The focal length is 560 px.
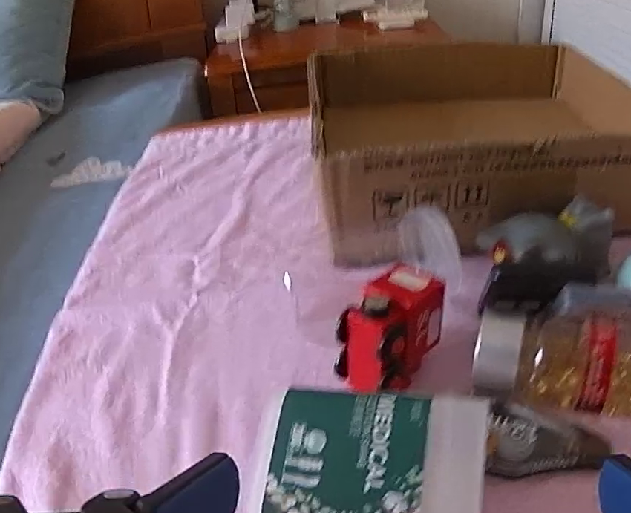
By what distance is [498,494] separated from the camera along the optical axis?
204mm

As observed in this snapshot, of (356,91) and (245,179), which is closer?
(245,179)

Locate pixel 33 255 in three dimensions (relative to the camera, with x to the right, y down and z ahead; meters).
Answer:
(-0.322, -0.011, 0.571)

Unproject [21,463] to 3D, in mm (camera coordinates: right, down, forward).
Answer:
(-159, 100, 247)

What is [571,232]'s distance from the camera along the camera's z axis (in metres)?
0.287

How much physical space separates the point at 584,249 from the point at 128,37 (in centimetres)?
111.2

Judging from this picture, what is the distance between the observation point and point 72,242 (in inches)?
22.94

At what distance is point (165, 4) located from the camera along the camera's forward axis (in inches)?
42.49

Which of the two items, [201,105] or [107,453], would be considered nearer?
[107,453]

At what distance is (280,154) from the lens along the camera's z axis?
483 millimetres

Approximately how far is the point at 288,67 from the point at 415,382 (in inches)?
33.05

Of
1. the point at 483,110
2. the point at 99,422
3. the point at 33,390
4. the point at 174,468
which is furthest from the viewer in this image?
the point at 483,110

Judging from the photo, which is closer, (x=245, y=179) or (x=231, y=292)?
(x=231, y=292)

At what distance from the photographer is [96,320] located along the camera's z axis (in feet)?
1.092

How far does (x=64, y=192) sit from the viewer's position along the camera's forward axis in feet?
2.247

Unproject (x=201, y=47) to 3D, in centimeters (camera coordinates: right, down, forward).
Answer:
(-25.7, -44.9, 112.2)

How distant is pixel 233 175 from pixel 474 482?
35.0 cm

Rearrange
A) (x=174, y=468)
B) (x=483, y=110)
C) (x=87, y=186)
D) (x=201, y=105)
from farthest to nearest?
(x=201, y=105)
(x=87, y=186)
(x=483, y=110)
(x=174, y=468)

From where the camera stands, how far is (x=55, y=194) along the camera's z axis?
2.251 ft

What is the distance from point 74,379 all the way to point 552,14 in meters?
1.371

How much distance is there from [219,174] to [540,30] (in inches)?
46.86

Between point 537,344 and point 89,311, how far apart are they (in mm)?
271

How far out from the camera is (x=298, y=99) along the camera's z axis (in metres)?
1.023
